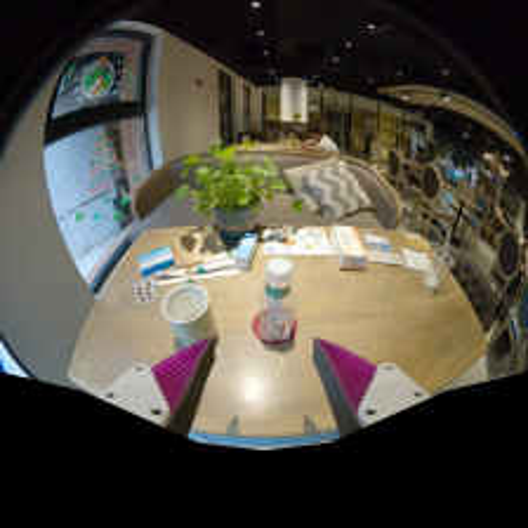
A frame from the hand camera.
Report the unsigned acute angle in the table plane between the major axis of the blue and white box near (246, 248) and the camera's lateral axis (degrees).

80

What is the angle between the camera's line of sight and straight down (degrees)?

50

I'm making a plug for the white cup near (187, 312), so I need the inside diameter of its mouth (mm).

78

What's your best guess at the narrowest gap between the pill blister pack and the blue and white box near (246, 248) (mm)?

220

